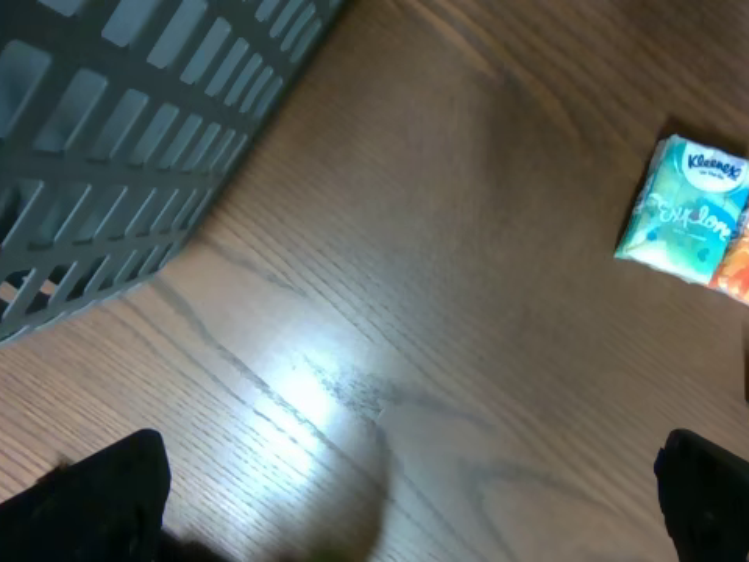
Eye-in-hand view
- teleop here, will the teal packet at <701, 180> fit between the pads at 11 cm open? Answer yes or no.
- yes
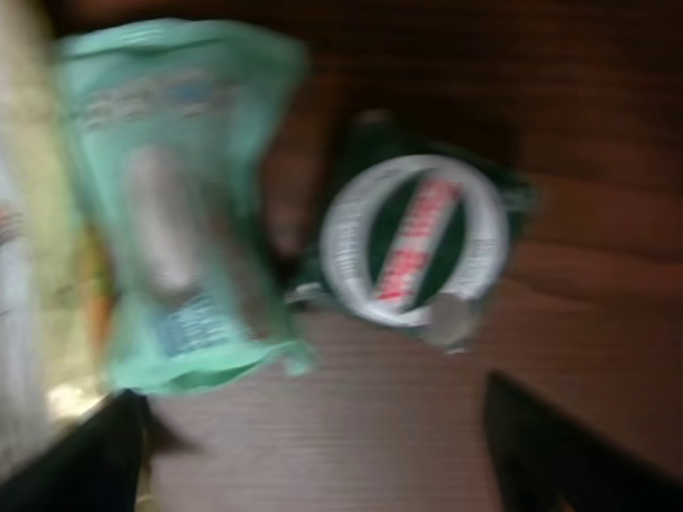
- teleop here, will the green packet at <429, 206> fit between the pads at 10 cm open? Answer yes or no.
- yes
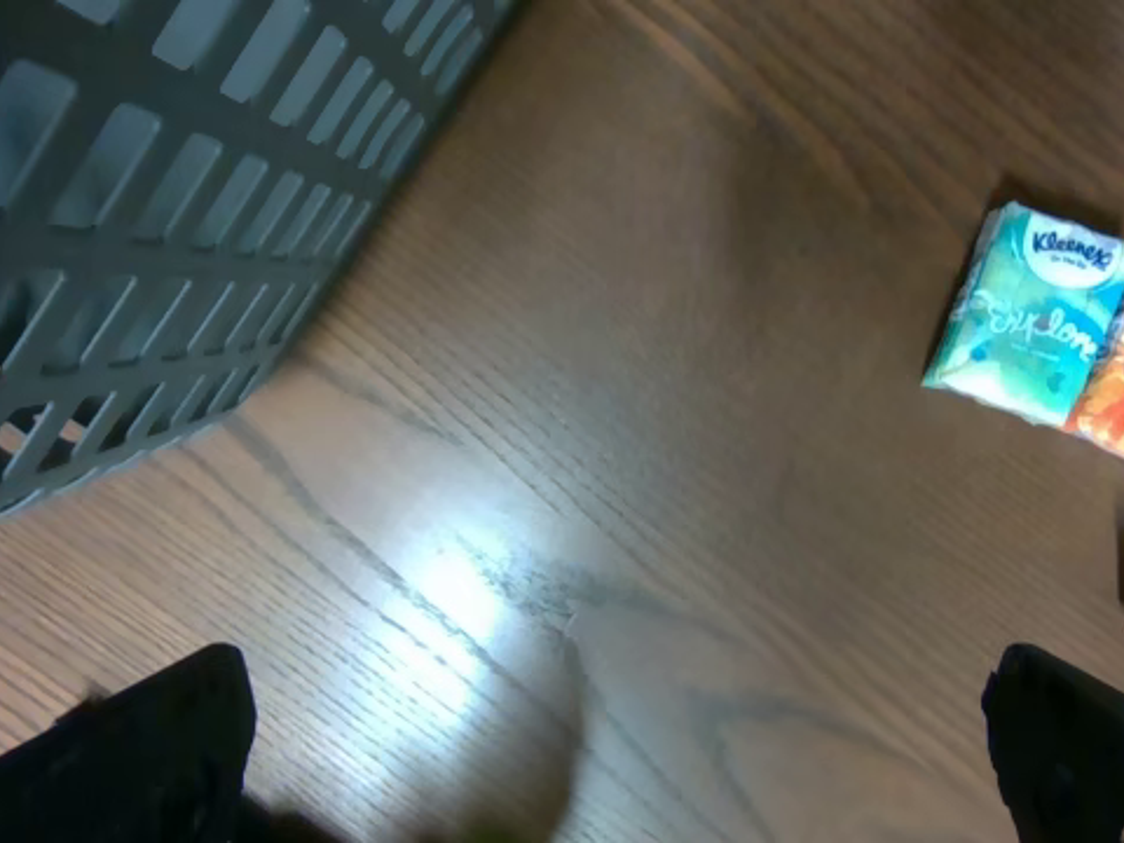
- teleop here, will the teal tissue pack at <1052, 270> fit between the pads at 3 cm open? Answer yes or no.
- no
